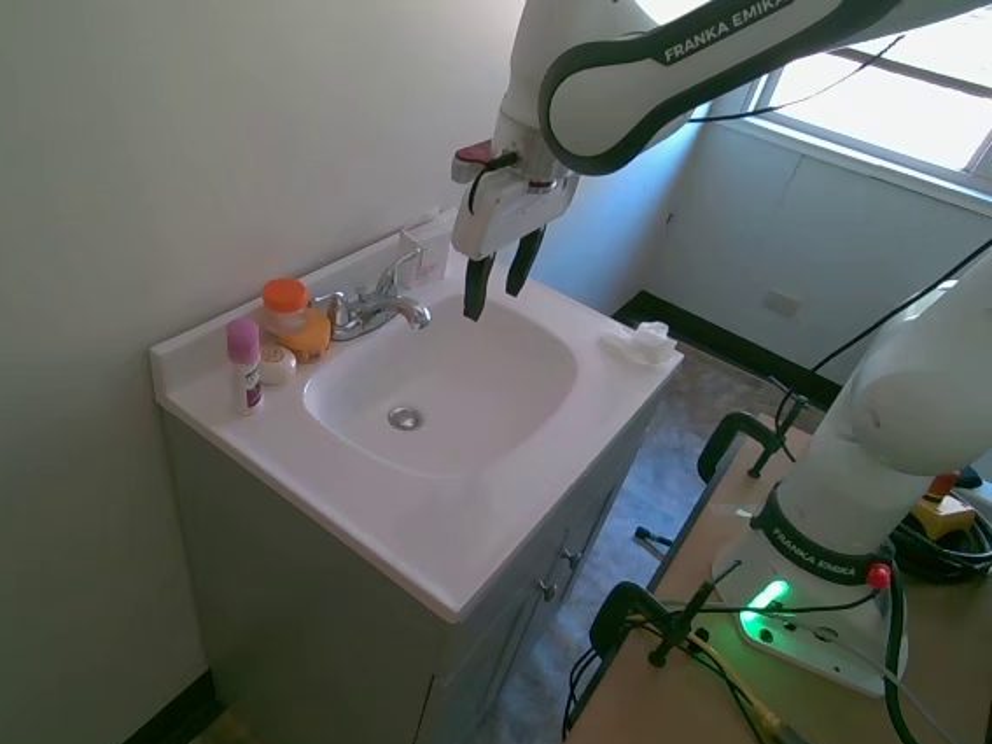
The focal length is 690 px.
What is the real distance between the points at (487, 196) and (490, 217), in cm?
2.1
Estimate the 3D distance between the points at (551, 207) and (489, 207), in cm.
14.4
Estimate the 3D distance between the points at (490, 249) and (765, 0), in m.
0.31
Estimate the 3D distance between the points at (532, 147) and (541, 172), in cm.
2.6
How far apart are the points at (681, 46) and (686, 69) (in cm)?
1.6
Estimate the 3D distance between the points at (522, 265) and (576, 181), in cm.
11.2
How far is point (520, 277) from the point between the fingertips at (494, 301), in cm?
4.6
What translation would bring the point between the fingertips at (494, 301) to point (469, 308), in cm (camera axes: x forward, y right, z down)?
-3.6, -3.1, 1.4
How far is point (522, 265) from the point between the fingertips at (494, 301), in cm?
5.5
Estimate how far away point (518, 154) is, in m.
0.68
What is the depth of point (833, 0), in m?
0.46
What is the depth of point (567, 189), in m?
0.79
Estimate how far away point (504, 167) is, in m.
0.68
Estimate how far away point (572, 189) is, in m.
0.80
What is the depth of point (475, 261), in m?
0.75
